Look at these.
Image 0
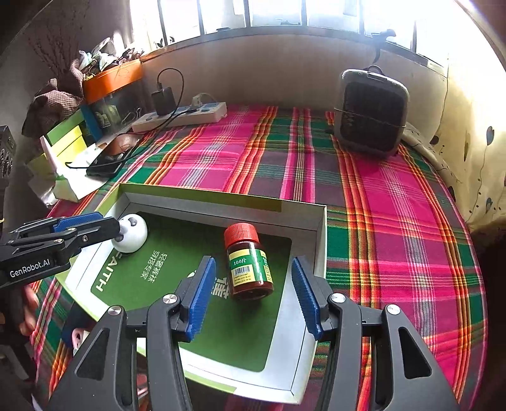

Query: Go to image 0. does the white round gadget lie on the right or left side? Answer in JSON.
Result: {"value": "left"}
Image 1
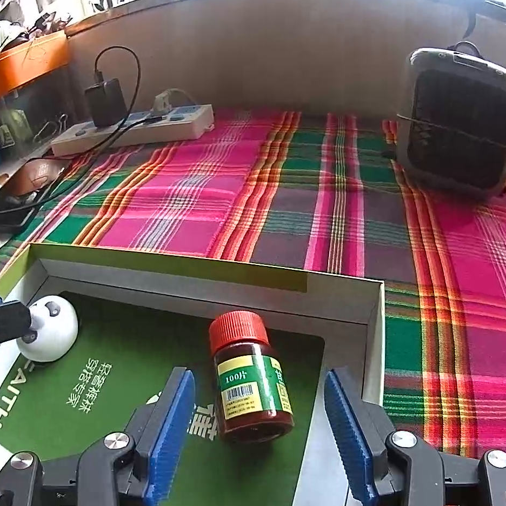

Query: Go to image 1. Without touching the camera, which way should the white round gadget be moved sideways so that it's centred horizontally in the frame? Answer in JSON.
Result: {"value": "right"}
